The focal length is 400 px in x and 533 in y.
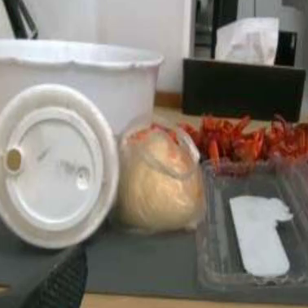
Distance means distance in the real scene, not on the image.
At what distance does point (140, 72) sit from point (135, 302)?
233 mm

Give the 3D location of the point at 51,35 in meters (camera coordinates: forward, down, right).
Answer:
(0.858, -0.175, -0.199)

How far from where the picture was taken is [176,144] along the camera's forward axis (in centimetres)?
34.3

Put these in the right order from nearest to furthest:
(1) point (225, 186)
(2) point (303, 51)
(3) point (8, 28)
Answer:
1. (1) point (225, 186)
2. (3) point (8, 28)
3. (2) point (303, 51)

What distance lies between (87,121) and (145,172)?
5.4cm

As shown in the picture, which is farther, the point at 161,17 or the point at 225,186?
the point at 161,17

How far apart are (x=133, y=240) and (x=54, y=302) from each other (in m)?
0.219

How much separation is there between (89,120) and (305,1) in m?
1.208

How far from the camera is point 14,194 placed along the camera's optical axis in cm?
28.5

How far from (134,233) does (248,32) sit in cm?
52.3

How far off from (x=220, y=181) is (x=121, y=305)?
0.201m

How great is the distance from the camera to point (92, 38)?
0.848 metres

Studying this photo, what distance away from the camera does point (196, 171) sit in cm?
34.0

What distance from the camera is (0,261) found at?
29.3 cm

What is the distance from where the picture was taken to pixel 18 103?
286 millimetres

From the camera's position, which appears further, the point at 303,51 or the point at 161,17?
the point at 303,51

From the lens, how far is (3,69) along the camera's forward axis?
1.365 ft

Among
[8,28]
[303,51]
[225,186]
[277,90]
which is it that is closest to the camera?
[225,186]

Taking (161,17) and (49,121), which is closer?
(49,121)

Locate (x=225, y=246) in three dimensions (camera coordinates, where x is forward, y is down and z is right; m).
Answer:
(0.305, 0.055, 0.057)

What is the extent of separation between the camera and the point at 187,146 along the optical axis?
0.353 meters

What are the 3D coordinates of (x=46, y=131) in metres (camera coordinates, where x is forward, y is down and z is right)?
(0.290, -0.010, -0.072)

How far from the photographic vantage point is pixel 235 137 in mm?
509
